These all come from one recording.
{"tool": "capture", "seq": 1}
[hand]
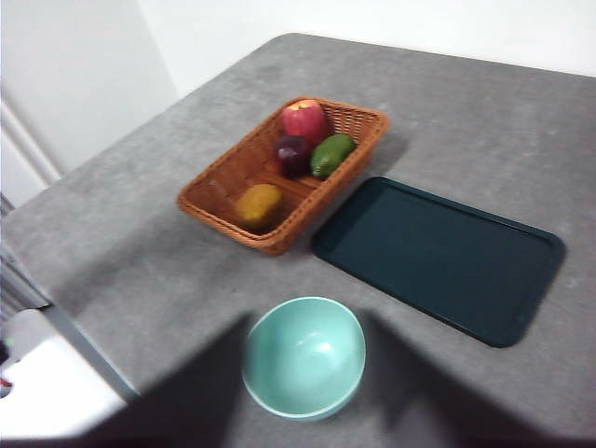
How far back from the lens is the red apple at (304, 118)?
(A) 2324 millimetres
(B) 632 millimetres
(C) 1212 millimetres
B
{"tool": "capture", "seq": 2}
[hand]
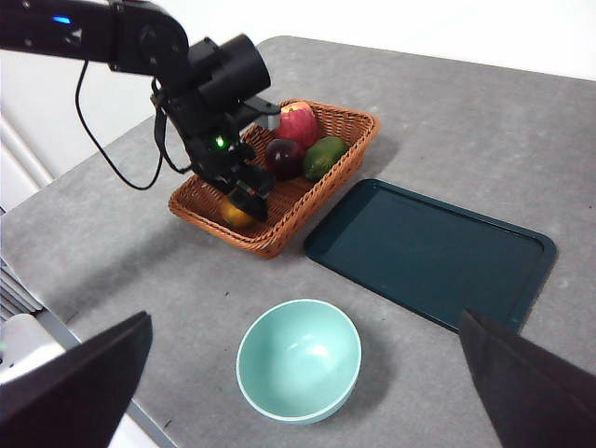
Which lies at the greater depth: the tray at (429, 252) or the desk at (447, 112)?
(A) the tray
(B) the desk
B
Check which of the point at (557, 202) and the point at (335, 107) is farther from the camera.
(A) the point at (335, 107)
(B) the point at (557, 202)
A
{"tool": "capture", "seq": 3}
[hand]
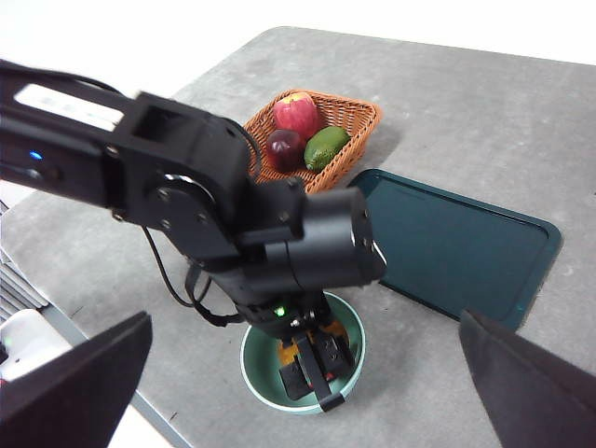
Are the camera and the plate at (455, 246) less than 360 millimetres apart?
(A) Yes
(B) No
B
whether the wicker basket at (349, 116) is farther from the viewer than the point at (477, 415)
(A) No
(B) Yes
B
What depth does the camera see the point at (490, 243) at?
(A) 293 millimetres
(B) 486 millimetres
B
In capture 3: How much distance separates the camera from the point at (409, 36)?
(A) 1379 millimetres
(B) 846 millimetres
B
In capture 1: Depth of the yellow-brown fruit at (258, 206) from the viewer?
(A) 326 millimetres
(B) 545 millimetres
B
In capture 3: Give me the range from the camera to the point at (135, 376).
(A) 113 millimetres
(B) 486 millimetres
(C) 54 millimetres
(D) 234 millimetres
A
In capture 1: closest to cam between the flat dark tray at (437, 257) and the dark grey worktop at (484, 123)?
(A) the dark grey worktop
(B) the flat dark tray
B
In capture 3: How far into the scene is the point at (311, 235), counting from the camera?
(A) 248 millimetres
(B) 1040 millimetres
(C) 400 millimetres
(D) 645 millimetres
A
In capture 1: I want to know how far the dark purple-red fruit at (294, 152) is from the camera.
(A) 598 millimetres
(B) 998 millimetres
A
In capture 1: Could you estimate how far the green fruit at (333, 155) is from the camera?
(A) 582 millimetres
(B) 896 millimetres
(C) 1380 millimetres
A
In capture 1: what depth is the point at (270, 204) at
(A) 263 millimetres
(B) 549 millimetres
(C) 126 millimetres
B
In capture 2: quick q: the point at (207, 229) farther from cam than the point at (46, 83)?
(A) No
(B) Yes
A
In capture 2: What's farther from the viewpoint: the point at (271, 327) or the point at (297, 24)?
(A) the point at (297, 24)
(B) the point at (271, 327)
A
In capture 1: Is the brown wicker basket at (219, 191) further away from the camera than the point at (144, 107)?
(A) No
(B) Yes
A
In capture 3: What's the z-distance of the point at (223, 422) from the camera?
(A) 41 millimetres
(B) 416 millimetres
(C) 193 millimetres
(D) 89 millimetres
B
